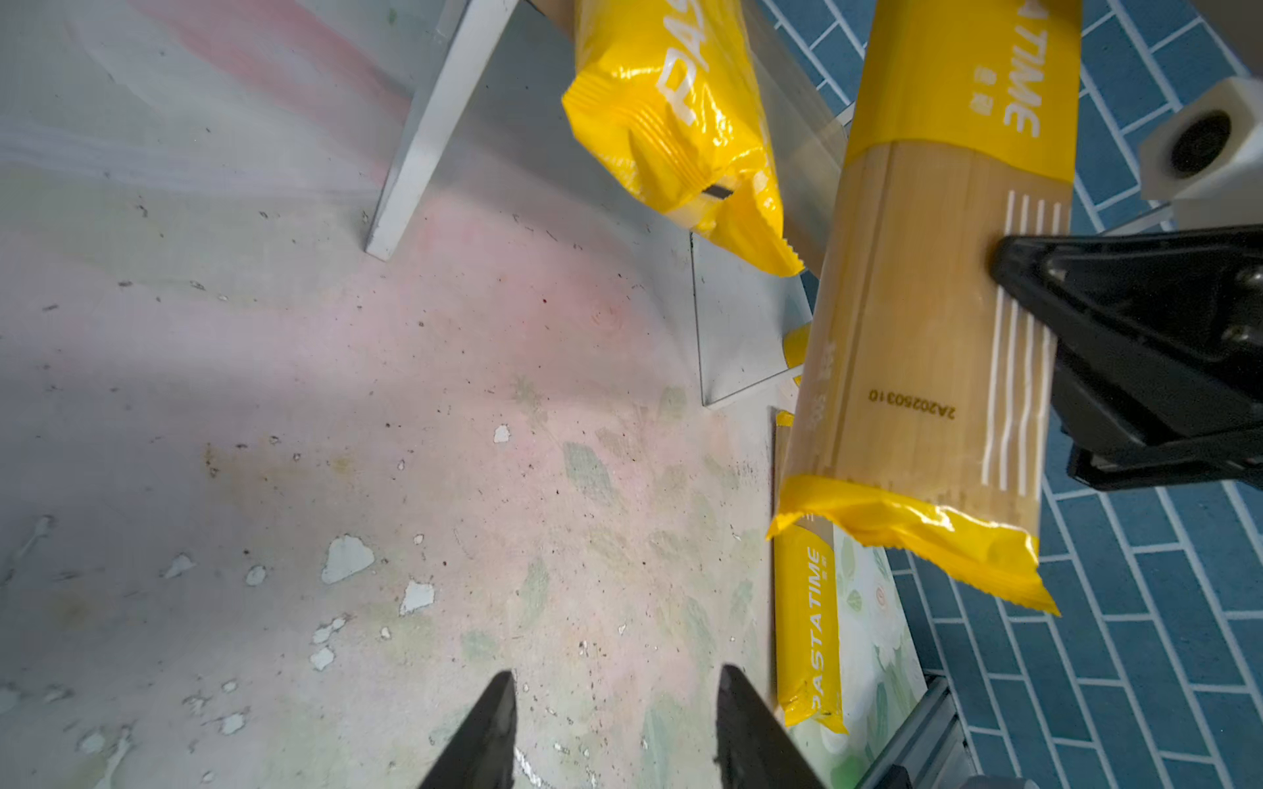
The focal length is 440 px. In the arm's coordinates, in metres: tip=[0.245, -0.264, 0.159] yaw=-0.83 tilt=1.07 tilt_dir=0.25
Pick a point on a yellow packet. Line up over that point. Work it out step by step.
Yellow packet: at (809, 664)
Going straight down, the gripper lands at: (384, 668)
Gap right in the picture ≈ 0.319 m
Gap up in the picture ≈ -0.007 m
Picture right, in the arm's axes = (cos(yaw), sin(yaw)) = (cos(-0.83), sin(-0.83)) = (0.675, -0.738)
Picture up, in the arm's axes = (-sin(yaw), cos(yaw)) = (0.738, 0.675)
Move = gap right * picture right + gap up * picture up = 0.319 * (0.675, -0.738) + (-0.007) * (0.738, 0.675) = (0.210, -0.240) m
Target = tip + move = (0.245, -0.264) + (0.210, -0.240) = (0.455, -0.504) m
Length of the move = sqrt(0.210^2 + (-0.240)^2) = 0.319 m
Lined up to begin with (within 0.02 m)? 0.319 >= 0.02, so no
